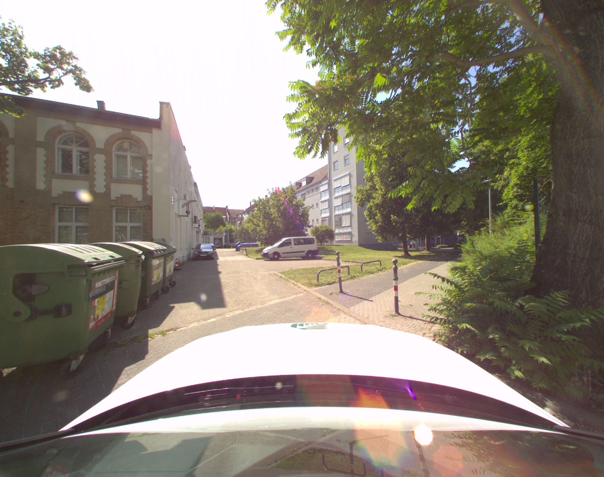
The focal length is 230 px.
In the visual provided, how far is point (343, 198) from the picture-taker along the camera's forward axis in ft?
123

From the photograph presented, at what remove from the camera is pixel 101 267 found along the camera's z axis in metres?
2.83

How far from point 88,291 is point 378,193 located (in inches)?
704

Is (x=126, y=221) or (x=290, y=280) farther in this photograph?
(x=126, y=221)

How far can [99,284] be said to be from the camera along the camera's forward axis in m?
2.74

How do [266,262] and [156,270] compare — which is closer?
[156,270]

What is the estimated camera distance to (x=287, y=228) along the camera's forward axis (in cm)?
2759

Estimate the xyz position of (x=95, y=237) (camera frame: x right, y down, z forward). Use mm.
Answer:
(-10147, 39, 10864)

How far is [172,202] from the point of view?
1271cm

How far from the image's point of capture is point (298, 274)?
8.98 m

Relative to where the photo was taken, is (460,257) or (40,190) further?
(40,190)

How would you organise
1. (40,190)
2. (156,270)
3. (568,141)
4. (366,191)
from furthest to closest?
(366,191)
(40,190)
(156,270)
(568,141)

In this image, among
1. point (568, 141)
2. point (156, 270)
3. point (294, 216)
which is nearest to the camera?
point (568, 141)

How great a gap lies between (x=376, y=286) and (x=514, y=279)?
12.8 ft

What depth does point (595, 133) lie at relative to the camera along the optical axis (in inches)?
90.1

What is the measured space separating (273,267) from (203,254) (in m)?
9.77

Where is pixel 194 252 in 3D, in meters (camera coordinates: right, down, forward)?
(-9.54, 1.31, 19.32)

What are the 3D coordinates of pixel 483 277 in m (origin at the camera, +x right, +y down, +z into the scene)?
(2.50, 0.56, 3.18)

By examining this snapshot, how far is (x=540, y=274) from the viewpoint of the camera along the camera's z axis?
8.36 ft

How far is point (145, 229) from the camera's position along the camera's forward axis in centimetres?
1161

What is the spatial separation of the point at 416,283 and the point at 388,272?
8.94ft

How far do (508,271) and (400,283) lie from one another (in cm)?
432

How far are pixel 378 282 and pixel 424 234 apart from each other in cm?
1159
